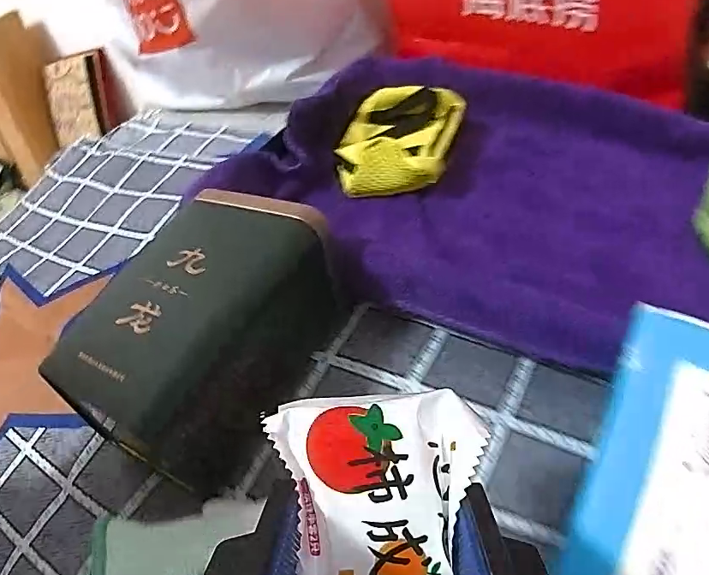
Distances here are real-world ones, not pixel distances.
The segment joining the spot at (524,144) and the spot at (159,516) has a length of 31.2cm.
Between the spot at (495,119) and the spot at (34,139), the one that comes first in depth is the spot at (495,119).
Of the spot at (253,91) and the spot at (547,163), the one with the larger depth is the spot at (253,91).
The spot at (452,518) appears at a camera distance of 10.9cm.
